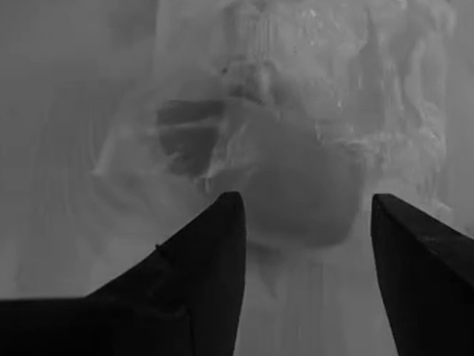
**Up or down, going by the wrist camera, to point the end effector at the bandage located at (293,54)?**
up

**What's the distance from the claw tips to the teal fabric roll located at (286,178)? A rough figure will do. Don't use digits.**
five centimetres

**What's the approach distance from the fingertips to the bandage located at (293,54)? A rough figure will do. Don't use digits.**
nine centimetres

